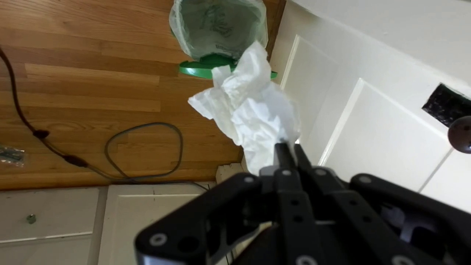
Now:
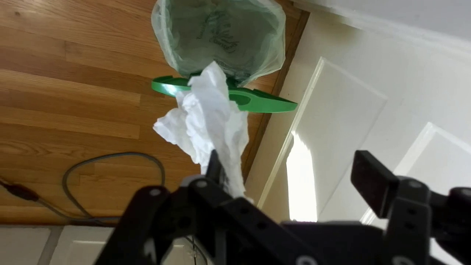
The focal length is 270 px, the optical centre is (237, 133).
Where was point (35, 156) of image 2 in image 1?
[83, 131]
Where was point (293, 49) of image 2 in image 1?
[276, 28]
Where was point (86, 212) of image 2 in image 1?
[124, 173]
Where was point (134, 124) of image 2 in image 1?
[156, 100]
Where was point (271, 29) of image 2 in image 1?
[255, 19]
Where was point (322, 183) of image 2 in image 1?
[303, 130]
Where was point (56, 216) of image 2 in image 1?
[102, 178]
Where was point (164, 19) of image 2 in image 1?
[178, 20]
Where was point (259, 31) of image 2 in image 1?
[247, 19]
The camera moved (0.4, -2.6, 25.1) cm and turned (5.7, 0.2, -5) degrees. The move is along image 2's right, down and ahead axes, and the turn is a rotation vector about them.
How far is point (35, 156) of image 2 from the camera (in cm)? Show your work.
In image 1: (83, 131)
Lens distortion: small
With the camera's turn undone = (83, 131) rotated by (-5.7, -0.2, 5) degrees = (81, 144)
Shift in x = 81 - 35 = 46 px
Pixels from centre = 81 - 237 = -156 px
Depth = (focal length * move right - pixels from centre * move ahead) / shift = (270 * 0.4 - (-156) * 25.1) / 46 = (108 - (-3915.6)) / 46 = 4023.6 / 46 = 87.5 cm
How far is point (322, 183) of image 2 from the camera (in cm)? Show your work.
In image 1: (303, 130)
Lens distortion: small
With the camera's turn undone = (303, 130) rotated by (-5.7, -0.2, 5) degrees = (301, 163)
Shift in x = 301 - 322 = -21 px
Pixels from centre = 301 - 237 = 64 px
Depth = (focal length * move right - pixels from centre * move ahead) / shift = (270 * 0.4 - 64 * 25.1) / (-21) = (108 - 1606.4) / (-21) = -1498.4 / (-21) = 71.4 cm
